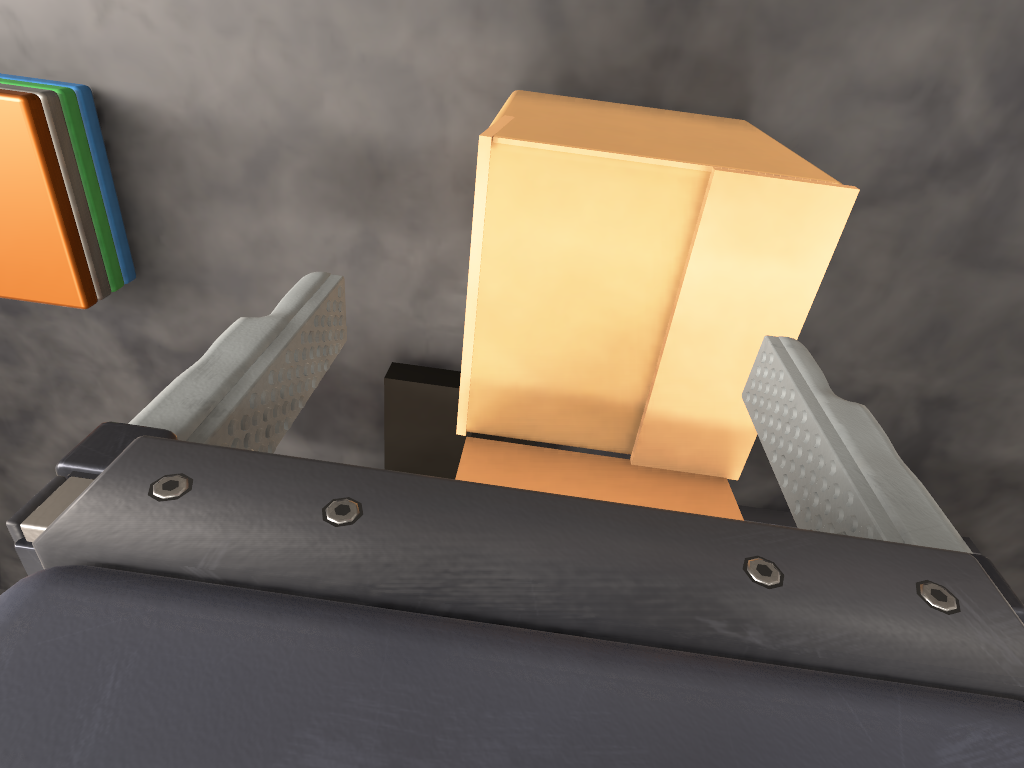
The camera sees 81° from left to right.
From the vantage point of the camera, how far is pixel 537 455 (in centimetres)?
24.8

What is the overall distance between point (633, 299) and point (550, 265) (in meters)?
0.033

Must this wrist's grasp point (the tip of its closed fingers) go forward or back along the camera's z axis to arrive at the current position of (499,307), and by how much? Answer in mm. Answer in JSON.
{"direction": "forward", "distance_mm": 59}

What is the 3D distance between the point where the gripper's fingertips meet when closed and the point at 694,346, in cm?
7.9

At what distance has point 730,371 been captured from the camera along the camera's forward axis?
0.223 meters

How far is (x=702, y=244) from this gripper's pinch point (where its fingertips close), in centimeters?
7.2

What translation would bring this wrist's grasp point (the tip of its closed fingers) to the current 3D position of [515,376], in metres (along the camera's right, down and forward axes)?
(-0.009, 0.010, 0.074)

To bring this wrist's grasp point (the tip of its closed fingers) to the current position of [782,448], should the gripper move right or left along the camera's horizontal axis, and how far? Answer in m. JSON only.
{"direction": "right", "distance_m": 0.052}

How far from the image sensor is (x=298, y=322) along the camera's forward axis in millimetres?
134

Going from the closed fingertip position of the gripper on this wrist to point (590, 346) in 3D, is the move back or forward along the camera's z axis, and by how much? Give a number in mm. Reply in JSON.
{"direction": "forward", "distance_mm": 64}

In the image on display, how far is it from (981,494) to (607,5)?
0.396 m

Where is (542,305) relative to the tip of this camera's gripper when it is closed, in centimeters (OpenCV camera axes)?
(0.1, -1.6, 5.7)

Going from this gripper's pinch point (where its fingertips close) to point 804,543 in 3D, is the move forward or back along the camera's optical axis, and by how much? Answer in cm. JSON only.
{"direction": "back", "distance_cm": 8.7}

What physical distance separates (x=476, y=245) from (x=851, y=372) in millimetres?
275

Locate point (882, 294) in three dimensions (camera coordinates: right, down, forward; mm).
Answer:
(211, -51, 341)

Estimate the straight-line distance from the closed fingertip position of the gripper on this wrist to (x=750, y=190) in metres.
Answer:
0.085

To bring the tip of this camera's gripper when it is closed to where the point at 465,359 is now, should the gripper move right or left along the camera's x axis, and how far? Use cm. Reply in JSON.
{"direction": "left", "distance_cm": 2.8}

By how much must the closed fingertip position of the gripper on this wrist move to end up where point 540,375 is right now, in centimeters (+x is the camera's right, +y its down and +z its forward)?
(0.1, 0.9, 7.3)

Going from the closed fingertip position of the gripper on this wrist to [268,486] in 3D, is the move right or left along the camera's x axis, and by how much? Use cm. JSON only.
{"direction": "left", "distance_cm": 4.0}

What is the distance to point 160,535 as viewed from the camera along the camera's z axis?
6.6cm
